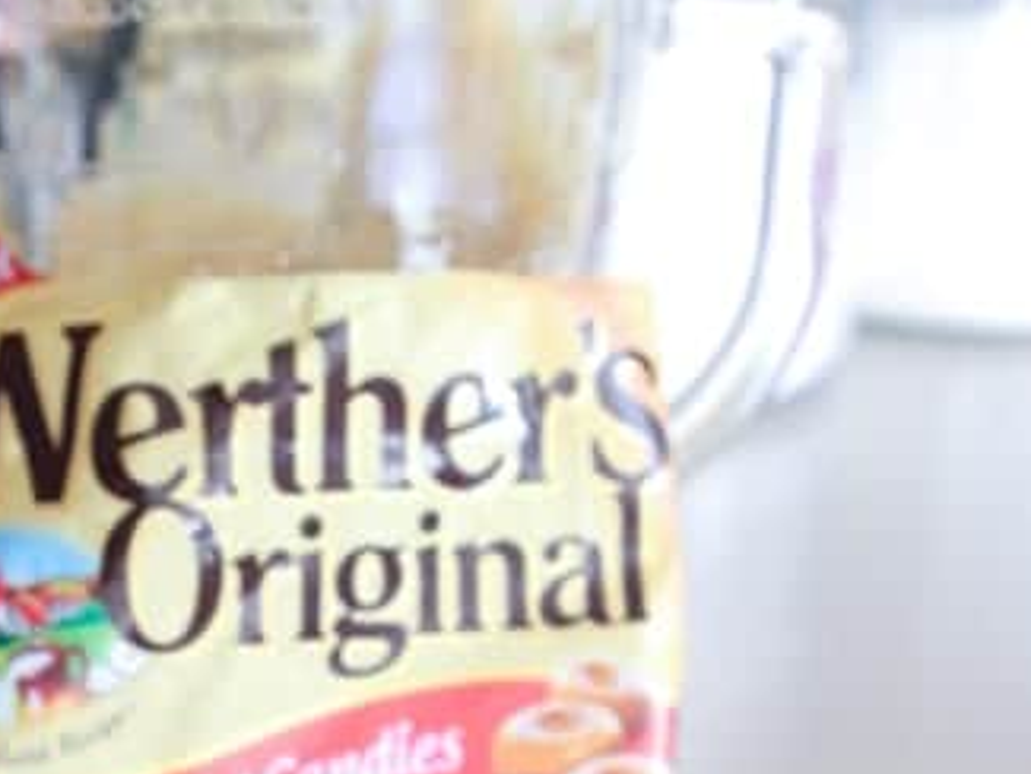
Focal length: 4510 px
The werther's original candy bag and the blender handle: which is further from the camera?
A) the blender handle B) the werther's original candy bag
A
